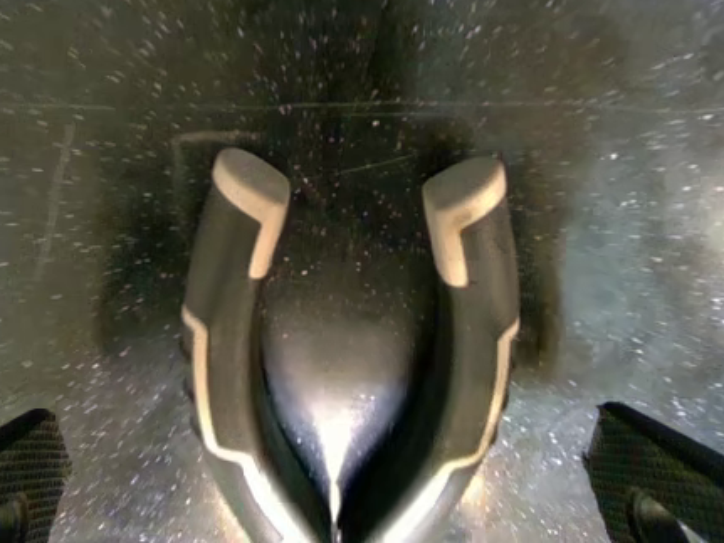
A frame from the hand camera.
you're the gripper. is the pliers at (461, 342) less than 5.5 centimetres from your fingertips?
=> Yes
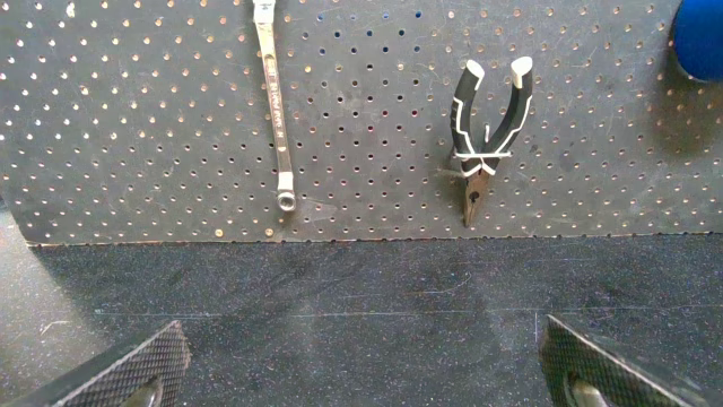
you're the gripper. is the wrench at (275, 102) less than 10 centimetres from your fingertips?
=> No
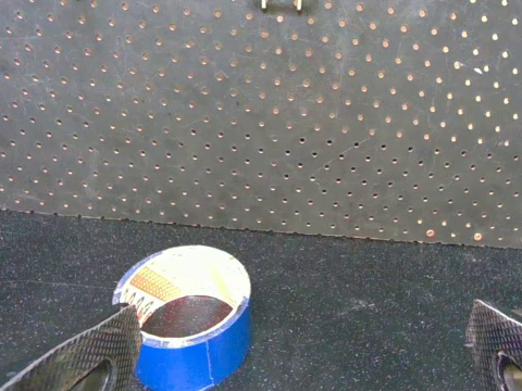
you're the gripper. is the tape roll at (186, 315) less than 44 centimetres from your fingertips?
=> Yes
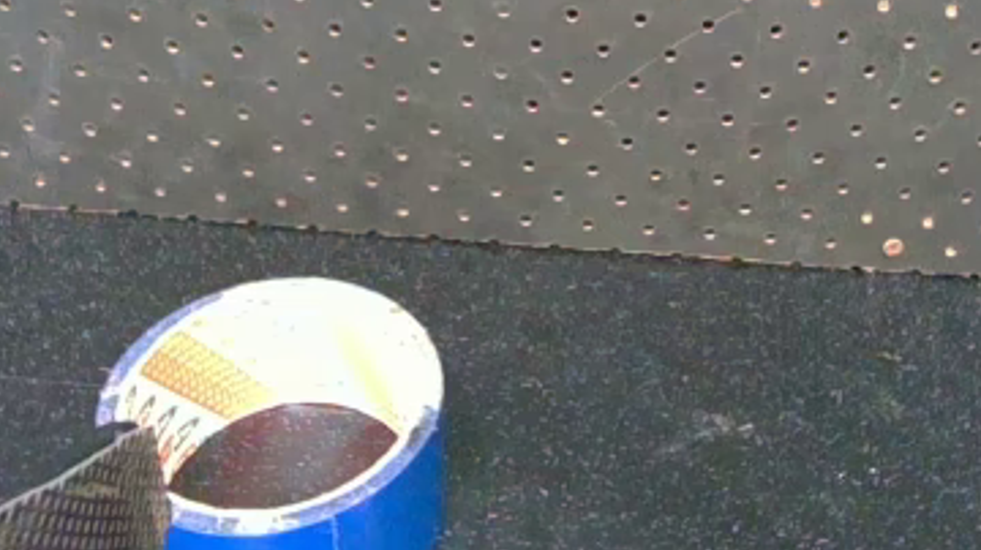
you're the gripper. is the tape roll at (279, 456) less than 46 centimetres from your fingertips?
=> Yes
